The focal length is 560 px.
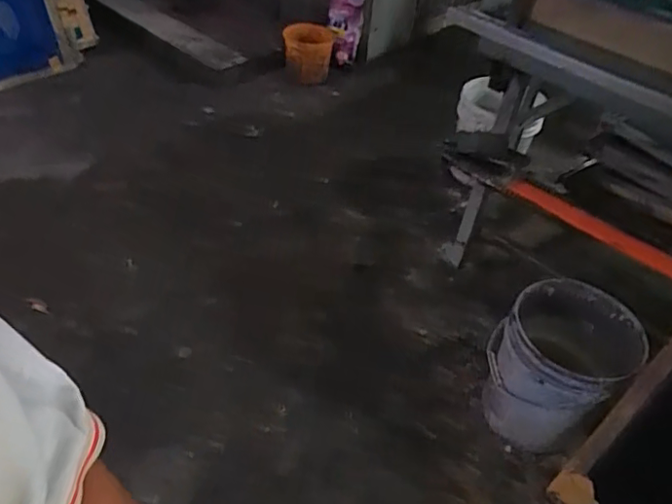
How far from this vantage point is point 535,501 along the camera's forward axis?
4.497 feet

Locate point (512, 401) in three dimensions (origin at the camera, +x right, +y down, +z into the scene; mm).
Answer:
(433, 366, 1370)

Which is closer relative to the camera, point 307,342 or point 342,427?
point 342,427

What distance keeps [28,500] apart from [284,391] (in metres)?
1.308

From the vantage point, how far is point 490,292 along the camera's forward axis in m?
1.894

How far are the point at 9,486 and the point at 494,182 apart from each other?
138.9cm

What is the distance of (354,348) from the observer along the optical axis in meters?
1.704

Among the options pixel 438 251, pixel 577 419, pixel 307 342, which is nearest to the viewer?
pixel 577 419

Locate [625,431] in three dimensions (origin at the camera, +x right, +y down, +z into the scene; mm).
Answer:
(644, 399, 1243)

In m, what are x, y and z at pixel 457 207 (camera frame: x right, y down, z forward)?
(0.500, -0.183, 2.305)

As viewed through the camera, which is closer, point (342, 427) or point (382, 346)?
point (342, 427)

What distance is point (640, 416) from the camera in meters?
1.217

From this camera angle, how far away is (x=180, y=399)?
1.568 meters

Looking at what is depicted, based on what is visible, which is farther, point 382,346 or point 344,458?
point 382,346

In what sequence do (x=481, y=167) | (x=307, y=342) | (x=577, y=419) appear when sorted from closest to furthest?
(x=577, y=419), (x=481, y=167), (x=307, y=342)

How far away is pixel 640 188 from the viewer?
1686 mm

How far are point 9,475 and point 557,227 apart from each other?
2322 mm

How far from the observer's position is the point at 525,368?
1303 mm

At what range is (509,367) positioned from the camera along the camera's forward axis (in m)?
1.404

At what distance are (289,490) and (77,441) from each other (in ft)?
3.721

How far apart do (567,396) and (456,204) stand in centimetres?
118.3

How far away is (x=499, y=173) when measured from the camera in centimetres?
149.1

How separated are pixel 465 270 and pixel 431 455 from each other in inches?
27.61
